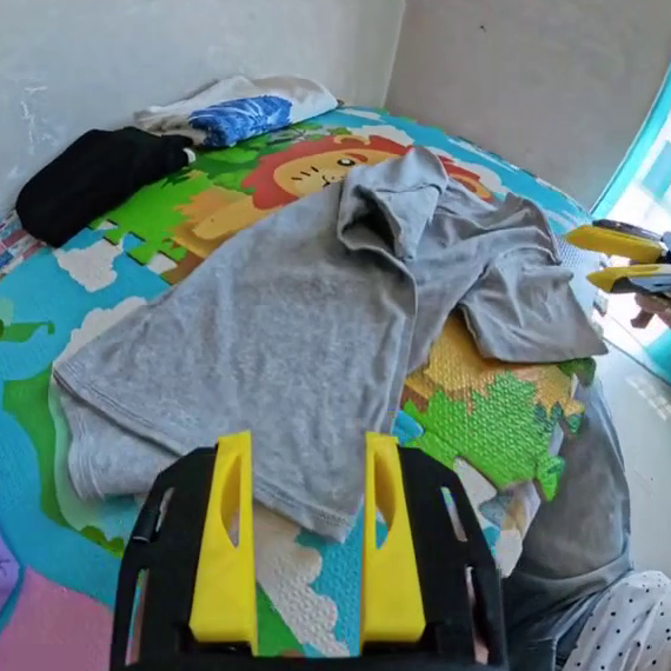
### How far from the spot at (x=196, y=233) is the spot at (x=550, y=472)?
[A] 96.3 centimetres
[B] 47.8 centimetres
[C] 23.7 centimetres
[B] 47.8 centimetres

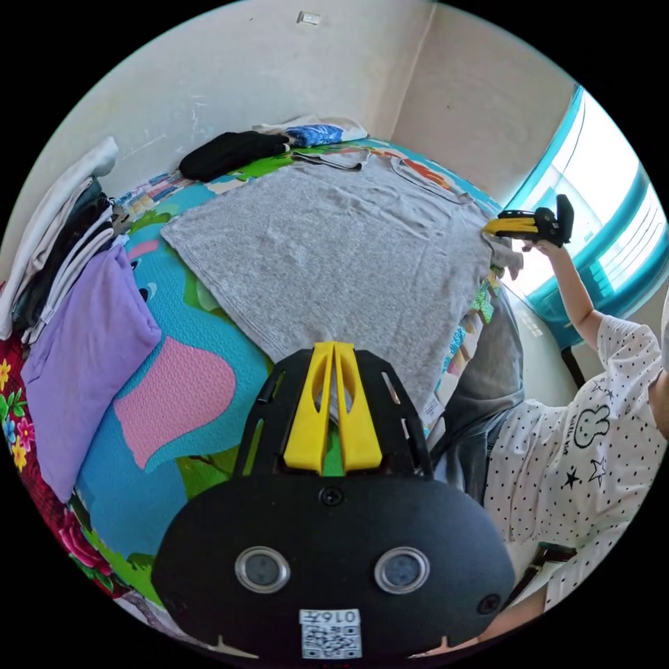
### How far from the spot at (x=347, y=290) is the spot at (x=306, y=359)?
[A] 10.6 centimetres
[B] 15.0 centimetres
[C] 21.2 centimetres
[B] 15.0 centimetres

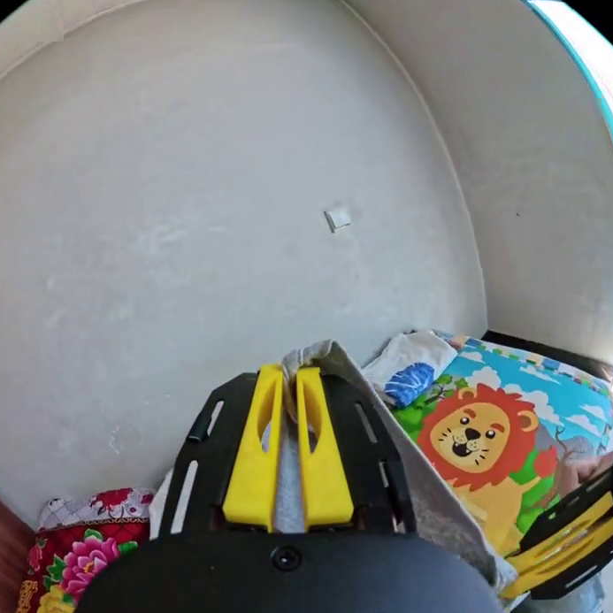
### How far from the spot at (x=486, y=298) is the spot at (x=226, y=475)?
[A] 554.7 centimetres
[B] 221.0 centimetres
[C] 350.1 centimetres
[B] 221.0 centimetres

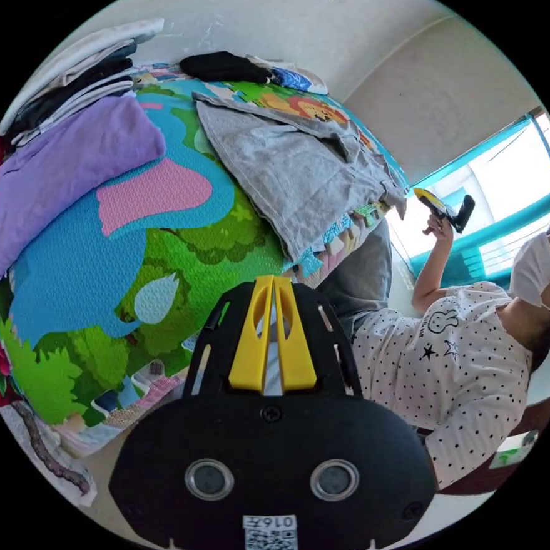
### How far from the spot at (x=300, y=225) is the spot at (x=376, y=383)?
[A] 14.9 centimetres
[B] 73.1 centimetres
[C] 43.0 centimetres
[D] 25.4 centimetres
[C] 43.0 centimetres

